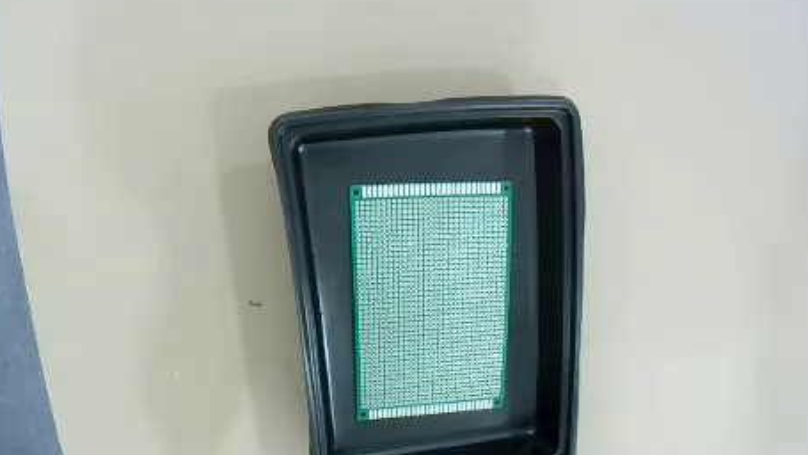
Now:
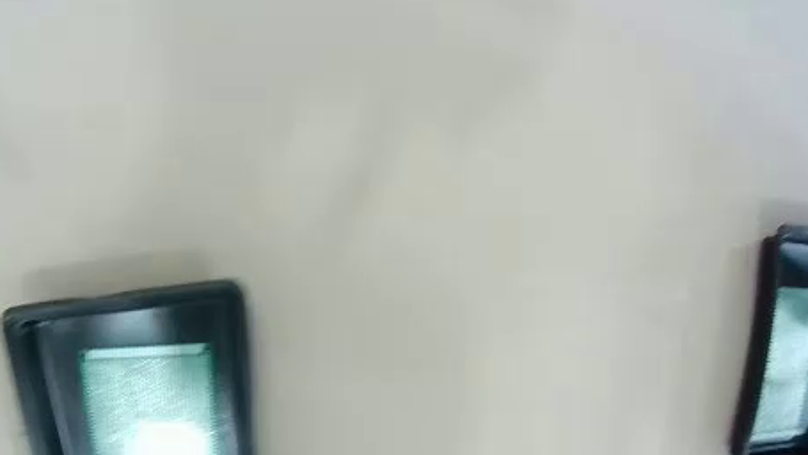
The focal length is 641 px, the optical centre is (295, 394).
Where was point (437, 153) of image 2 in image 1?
[717, 8]
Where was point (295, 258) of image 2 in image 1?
[601, 93]
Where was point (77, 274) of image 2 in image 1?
[354, 88]
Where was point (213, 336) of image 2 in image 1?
[518, 173]
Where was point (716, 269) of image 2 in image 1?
out of view
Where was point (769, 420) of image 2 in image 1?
out of view
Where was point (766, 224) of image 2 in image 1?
out of view
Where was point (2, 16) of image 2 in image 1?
out of view
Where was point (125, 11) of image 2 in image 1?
out of view
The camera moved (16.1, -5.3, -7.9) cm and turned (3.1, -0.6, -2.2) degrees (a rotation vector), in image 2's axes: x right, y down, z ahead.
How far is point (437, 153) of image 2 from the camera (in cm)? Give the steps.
Same point in image 1: (717, 8)
Lens distortion: too large to triangulate
Depth by eye ~ 33.6 cm
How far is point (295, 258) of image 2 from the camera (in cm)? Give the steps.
Same point in image 1: (601, 93)
Lens distortion: too large to triangulate
Depth by eye ~ 35.6 cm
